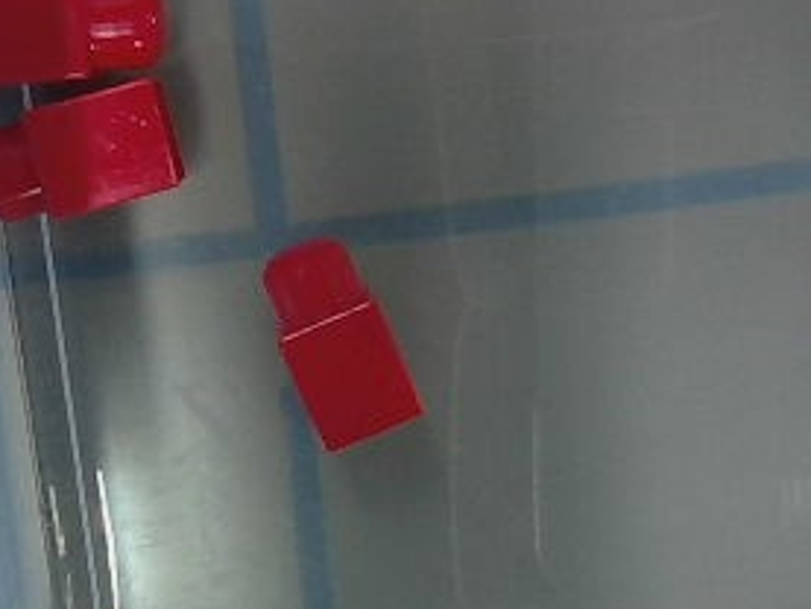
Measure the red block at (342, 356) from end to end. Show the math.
True size ≈ 6.0 cm
Endpoints: (295, 246), (376, 435)
Size in pixels = √((376 - 295)² + (435 - 246)²) = 206 px
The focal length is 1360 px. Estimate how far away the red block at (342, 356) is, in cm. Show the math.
Depth = focal length × true size / size in pixels = 1360 × 6.0 / 206 = 39.6 cm
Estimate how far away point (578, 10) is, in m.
0.405
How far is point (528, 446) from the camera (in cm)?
43.6
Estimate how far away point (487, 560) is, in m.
0.444
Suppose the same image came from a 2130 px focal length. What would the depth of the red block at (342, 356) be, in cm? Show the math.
Depth = focal length × true size / size in pixels = 2130 × 6.0 / 206 = 62.0 cm
